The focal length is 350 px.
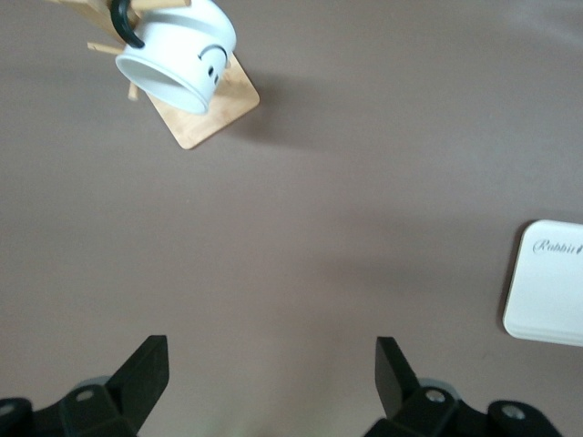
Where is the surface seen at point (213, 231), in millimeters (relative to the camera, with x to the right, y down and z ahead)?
(-146, 17, 639)

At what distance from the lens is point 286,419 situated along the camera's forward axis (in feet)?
2.268

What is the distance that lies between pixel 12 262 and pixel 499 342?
3.043 ft

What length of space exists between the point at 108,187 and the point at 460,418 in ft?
2.184

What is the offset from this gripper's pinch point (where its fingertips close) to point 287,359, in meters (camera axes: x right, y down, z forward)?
(-0.003, 0.199, 0.508)

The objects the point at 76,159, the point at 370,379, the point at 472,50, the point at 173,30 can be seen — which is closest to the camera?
the point at 173,30

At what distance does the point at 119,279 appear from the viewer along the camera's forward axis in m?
0.656

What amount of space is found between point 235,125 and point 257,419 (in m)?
0.564

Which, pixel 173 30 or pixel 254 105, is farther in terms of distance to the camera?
pixel 254 105

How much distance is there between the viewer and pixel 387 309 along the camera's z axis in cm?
65.3

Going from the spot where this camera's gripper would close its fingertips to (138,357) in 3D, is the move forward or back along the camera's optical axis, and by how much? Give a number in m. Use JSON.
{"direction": "back", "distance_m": 0.036}

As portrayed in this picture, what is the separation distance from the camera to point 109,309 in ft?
2.184

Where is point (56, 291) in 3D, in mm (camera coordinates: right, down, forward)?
(-452, 132, 663)

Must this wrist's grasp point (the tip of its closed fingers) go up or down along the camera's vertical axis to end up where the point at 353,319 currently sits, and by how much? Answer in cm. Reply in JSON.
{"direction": "down", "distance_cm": 11.8}

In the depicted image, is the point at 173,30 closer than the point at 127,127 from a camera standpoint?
Yes

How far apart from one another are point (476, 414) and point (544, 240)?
65.1cm

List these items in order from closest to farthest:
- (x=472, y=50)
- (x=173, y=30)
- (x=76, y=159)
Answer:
(x=173, y=30) → (x=472, y=50) → (x=76, y=159)

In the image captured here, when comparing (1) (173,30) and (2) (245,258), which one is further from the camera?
(2) (245,258)

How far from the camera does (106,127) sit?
0.617 m

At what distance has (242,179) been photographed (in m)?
0.624

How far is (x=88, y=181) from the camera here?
631 mm

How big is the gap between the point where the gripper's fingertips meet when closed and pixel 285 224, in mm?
474

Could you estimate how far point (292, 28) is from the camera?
586 mm

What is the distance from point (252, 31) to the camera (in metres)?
0.588

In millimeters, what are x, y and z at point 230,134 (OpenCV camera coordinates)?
(-110, -153, 613)

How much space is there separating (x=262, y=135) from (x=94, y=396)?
0.547 meters

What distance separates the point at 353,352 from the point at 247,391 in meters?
0.221
